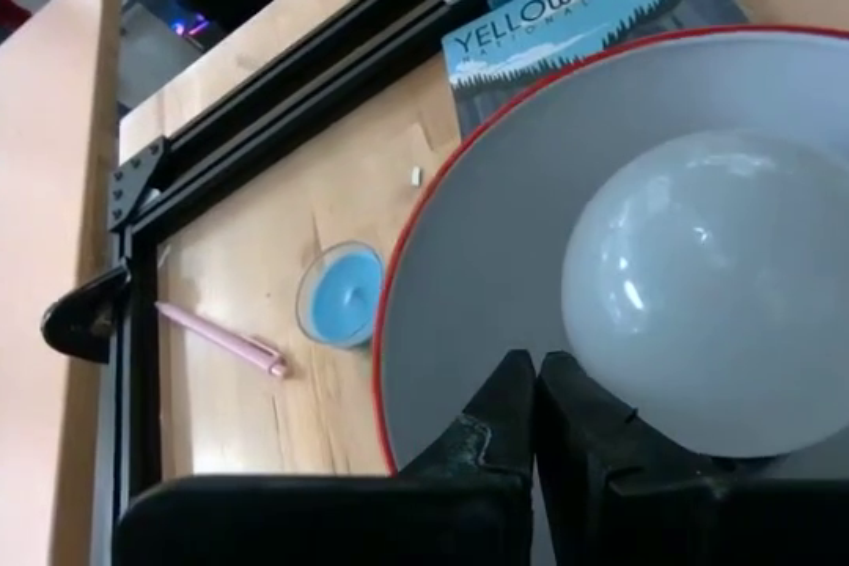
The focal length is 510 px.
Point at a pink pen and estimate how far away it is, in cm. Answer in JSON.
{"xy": [219, 334], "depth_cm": 31.6}
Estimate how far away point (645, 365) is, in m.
0.083
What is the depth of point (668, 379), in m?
0.082
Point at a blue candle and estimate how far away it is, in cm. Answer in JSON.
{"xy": [340, 294], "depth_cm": 24.4}
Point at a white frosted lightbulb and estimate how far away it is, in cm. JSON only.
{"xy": [738, 299], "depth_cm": 7.9}
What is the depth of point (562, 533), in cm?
8.0
